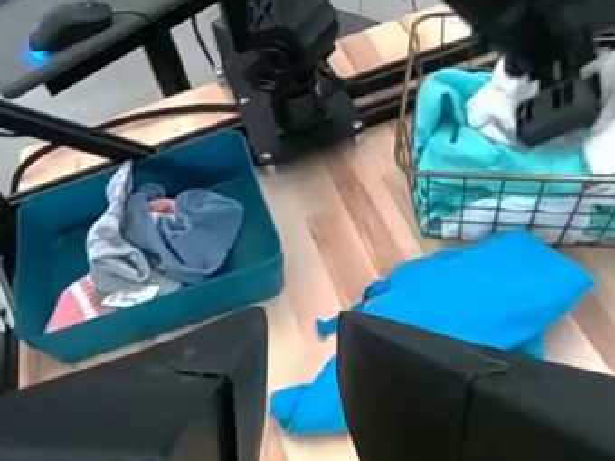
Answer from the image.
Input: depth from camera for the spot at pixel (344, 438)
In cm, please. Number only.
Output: 48
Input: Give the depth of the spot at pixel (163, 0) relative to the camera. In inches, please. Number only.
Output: 33
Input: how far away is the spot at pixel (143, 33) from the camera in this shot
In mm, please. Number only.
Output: 837
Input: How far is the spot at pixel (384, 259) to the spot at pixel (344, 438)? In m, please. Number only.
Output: 0.18
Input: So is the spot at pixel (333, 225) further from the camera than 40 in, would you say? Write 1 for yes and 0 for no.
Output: 0
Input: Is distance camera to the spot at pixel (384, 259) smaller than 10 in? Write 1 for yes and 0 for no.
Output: 0
